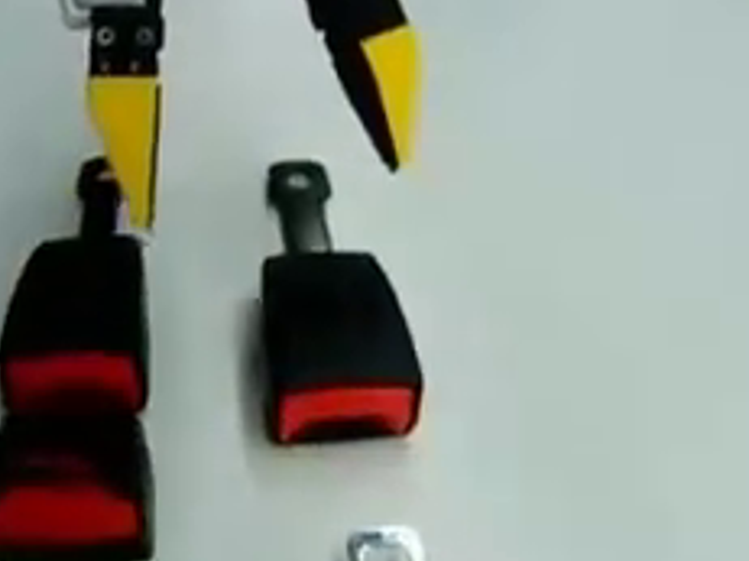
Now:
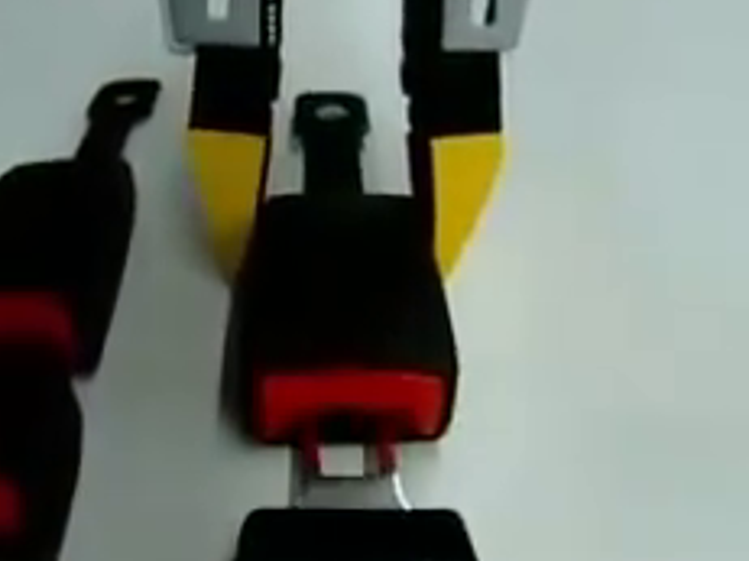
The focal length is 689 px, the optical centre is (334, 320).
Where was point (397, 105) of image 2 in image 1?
[336, 163]
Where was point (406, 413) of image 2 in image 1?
[387, 416]
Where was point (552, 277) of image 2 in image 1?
[479, 299]
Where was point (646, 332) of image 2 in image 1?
[556, 334]
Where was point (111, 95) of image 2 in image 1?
[92, 173]
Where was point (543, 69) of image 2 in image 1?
[450, 119]
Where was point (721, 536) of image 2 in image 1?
[630, 478]
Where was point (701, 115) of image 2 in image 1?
[586, 146]
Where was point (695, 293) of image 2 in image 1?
[590, 300]
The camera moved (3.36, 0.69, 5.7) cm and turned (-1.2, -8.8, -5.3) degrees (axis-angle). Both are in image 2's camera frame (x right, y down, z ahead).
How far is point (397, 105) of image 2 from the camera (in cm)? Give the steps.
Same point in image 1: (336, 163)
Lens distortion: too large to triangulate
Estimated depth ≈ 27.6 cm
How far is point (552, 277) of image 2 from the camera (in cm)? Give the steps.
Same point in image 1: (479, 299)
Lens distortion: too large to triangulate
Estimated depth ≈ 21.4 cm
